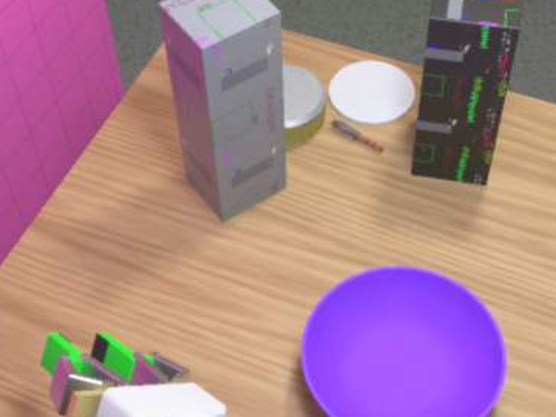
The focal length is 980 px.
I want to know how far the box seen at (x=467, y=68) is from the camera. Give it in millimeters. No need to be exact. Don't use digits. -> Seven hundred ninety-nine millimetres.
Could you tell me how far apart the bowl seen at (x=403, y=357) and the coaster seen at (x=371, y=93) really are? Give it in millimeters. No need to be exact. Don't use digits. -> Two hundred ninety-eight millimetres.
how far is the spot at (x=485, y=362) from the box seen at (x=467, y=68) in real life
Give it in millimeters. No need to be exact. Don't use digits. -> Two hundred thirty-six millimetres.
